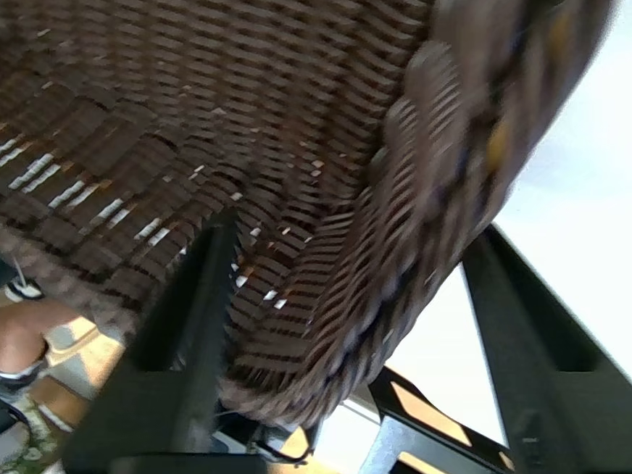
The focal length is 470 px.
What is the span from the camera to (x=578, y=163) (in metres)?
0.269

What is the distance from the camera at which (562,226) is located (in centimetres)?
29.2

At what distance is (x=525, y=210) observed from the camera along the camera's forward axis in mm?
296

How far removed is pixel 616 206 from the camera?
272mm

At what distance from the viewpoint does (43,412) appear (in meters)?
3.308

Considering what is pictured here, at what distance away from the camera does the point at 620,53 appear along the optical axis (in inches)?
9.19

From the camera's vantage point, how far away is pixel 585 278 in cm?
30.2

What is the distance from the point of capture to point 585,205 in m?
0.279

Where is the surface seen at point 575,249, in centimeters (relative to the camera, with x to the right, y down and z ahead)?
(16.2, 0.8, 29.6)

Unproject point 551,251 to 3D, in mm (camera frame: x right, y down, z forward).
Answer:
(150, 9, 303)

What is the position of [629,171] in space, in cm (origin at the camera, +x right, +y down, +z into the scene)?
(17.0, -3.6, 25.9)

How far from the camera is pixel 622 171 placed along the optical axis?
0.260m
